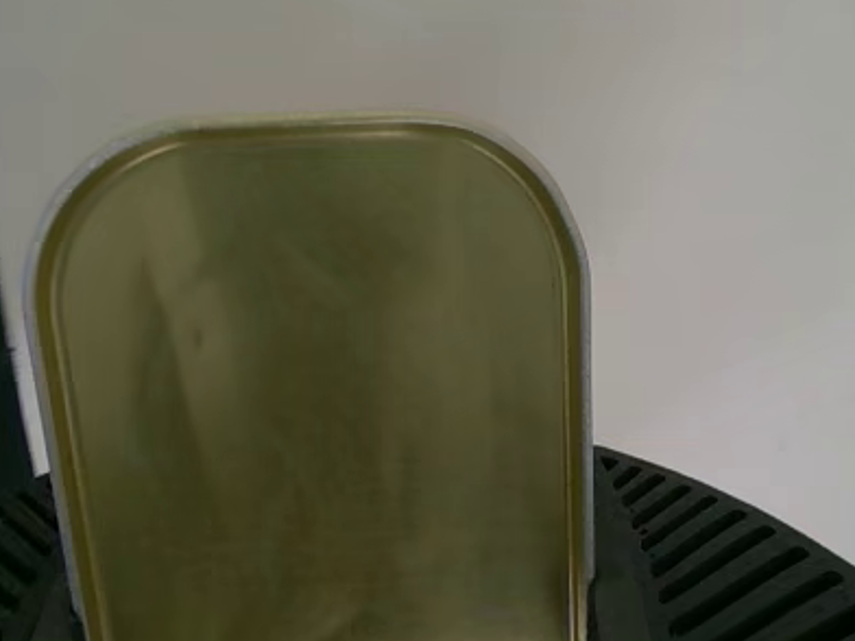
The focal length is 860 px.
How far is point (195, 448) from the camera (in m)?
0.084
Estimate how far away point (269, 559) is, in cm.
8.6
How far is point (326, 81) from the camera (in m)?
0.168
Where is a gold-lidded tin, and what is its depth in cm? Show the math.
Position in the image: (306, 328)
Endpoints: (63, 535), (589, 525)
Span in pixels = sqrt((589 - 63)^2 + (535 - 525)^2) = 526 px
True span: about 5.2 cm
Distance from the camera = focal length * true span / span in pixels = 860 * 5.2 / 526 = 8.5 cm
